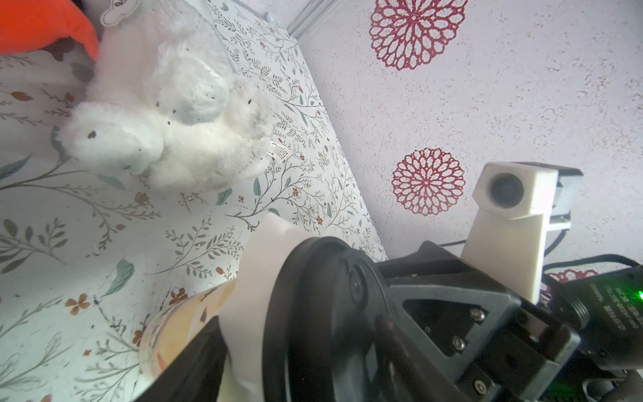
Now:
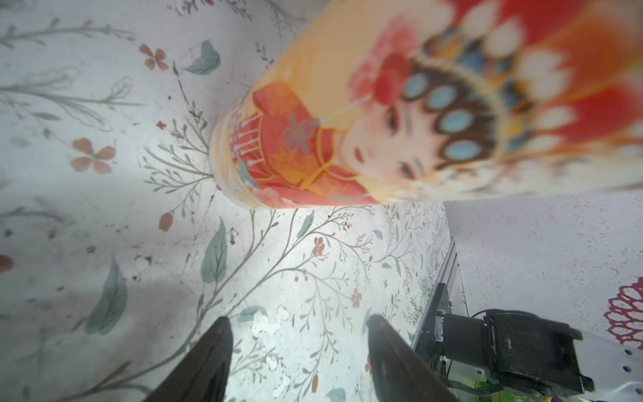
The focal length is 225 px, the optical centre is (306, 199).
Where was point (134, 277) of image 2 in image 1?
out of view
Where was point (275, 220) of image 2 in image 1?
hidden
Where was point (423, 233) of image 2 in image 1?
hidden
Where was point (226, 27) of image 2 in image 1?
[138, 238]
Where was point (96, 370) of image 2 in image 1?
out of view
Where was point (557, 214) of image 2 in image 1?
hidden
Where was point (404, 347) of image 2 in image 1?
on the gripper
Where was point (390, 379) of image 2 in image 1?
on the gripper
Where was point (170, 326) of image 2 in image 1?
out of view
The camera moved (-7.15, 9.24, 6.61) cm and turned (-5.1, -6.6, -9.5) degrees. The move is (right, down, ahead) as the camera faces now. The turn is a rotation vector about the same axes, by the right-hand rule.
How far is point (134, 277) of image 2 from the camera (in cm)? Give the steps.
In image 1: out of view, so can't triangulate
Depth by eye ≈ 9.4 cm
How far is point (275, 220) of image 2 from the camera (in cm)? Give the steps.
In image 1: hidden, so can't triangulate
Depth by eye ≈ 15.2 cm
